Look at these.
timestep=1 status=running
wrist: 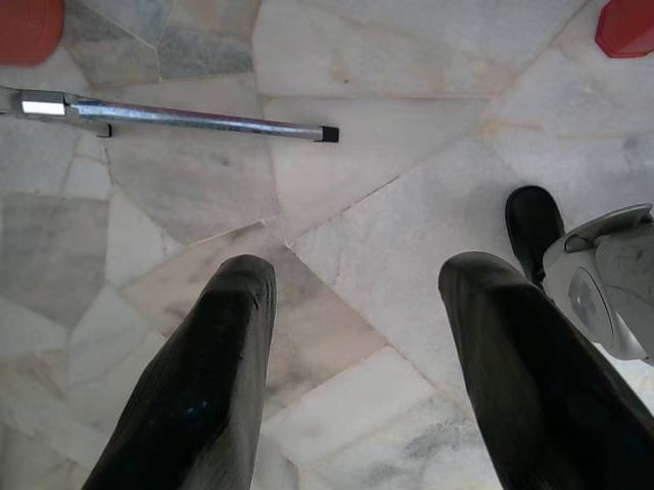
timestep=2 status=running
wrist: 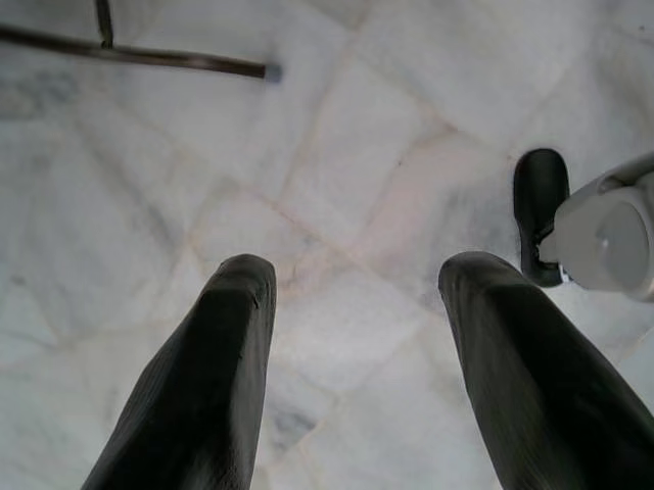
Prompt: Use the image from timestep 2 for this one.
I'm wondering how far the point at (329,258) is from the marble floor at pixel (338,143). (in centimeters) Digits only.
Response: 17.6

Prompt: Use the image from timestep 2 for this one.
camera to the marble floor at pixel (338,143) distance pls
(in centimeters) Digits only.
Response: 62.3

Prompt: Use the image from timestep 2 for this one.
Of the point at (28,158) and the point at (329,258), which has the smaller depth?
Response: point at (329,258)

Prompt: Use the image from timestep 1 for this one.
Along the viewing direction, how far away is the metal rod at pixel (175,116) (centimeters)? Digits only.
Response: 47.4

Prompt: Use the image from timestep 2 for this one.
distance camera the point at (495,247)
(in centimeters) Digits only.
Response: 60.9

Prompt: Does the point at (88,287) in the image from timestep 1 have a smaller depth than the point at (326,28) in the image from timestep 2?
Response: Nope

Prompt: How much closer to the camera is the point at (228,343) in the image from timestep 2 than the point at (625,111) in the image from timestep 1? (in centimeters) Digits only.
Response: 50.5

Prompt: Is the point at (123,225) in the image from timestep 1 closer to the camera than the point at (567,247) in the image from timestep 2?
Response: Nope

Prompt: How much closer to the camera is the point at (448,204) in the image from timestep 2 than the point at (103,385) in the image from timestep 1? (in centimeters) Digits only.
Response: 23.9

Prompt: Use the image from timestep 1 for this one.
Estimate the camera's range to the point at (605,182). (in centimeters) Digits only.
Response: 58.6

